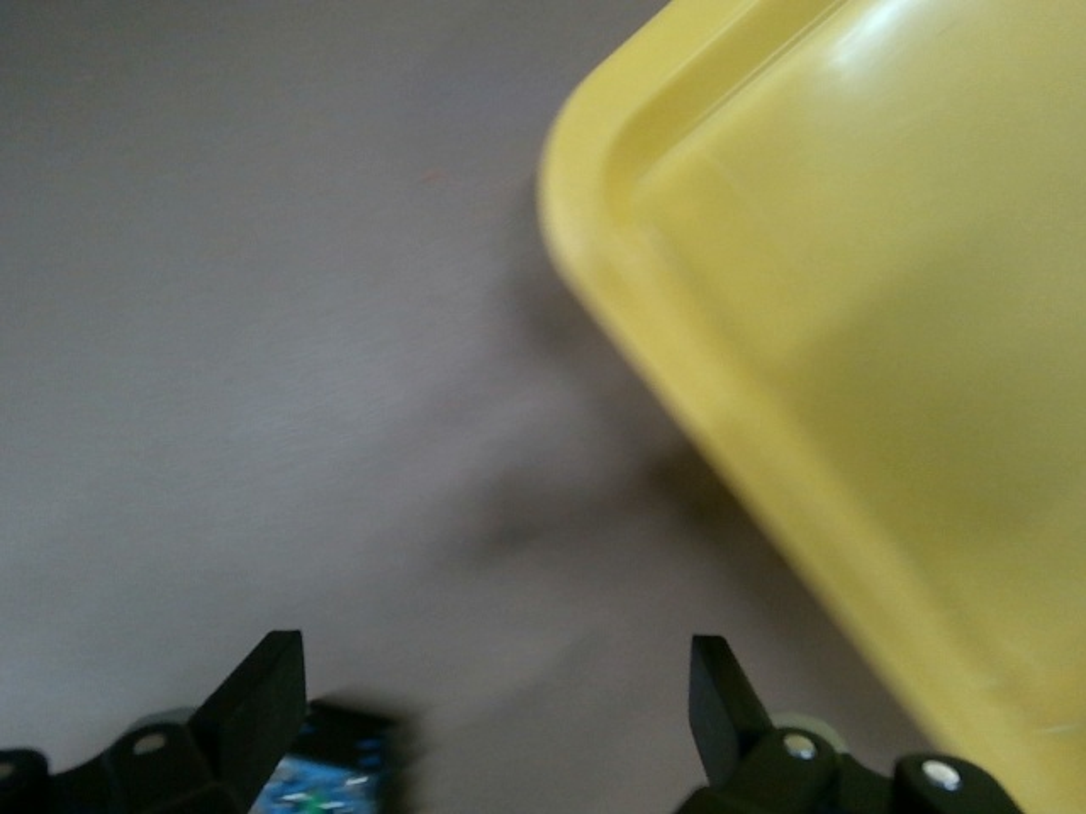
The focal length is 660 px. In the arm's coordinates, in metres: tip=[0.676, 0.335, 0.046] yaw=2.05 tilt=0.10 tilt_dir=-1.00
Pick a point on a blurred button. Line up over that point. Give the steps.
Blurred button: at (331, 772)
Where the gripper would land: (528, 574)
Offset right in the picture ≈ -0.058 m
Offset up in the picture ≈ -0.055 m
Picture right, in the arm's axes = (cos(yaw), sin(yaw)) = (cos(2.05), sin(2.05)) = (-0.461, 0.887)
Picture up, in the arm's axes = (-sin(yaw), cos(yaw)) = (-0.887, -0.461)
Move = offset right × picture right + offset up × picture up = -0.058 × (-0.461, 0.887) + (-0.055) × (-0.887, -0.461) = (0.076, -0.026) m
Goal = tip + move = (0.676, 0.335) + (0.076, -0.026) = (0.752, 0.309) m
Length of the move = √(0.076² + (-0.026)²) = 0.080 m
Lined up already (within 0.02 m)? 0.080 ≥ 0.02, so no
